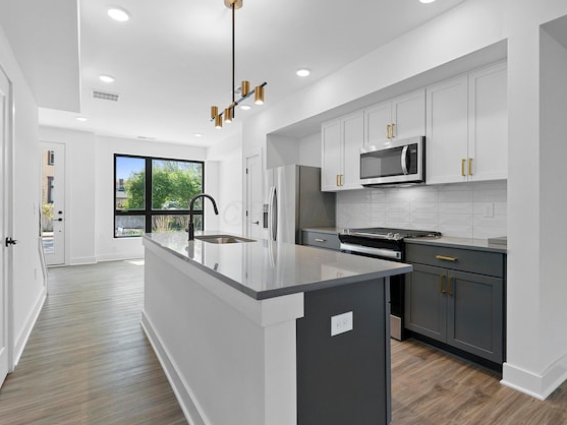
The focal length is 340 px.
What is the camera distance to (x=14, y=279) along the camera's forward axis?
105 inches

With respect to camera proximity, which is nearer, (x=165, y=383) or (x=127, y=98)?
(x=165, y=383)

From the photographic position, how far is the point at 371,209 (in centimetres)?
400

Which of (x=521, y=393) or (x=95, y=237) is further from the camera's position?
(x=95, y=237)

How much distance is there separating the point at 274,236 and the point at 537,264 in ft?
9.77

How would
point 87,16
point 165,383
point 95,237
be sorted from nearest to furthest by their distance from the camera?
point 165,383, point 87,16, point 95,237

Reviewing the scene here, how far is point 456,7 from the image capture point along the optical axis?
2.51 m

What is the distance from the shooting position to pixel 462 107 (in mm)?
2746

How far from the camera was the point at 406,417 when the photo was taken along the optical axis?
1860mm

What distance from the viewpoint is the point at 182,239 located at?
268cm

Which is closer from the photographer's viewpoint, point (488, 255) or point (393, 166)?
point (488, 255)

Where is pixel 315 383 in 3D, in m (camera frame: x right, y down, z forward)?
(0.13, 0.68, 1.34)

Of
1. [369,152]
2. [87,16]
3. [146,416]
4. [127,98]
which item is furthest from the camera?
[127,98]

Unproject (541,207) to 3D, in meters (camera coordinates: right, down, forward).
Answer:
(1.58, -0.03, 2.07)

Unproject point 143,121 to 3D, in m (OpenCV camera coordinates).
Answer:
(-2.40, -1.56, 5.83)

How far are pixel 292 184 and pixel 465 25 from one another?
234cm

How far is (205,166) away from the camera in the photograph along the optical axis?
8.43 m

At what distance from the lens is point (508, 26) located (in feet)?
7.25

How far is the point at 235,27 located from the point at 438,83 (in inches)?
70.9

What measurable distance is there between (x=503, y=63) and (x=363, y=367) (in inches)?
94.4

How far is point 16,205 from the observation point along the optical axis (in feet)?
9.25

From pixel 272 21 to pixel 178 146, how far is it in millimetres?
5764

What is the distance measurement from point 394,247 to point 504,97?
4.58 ft
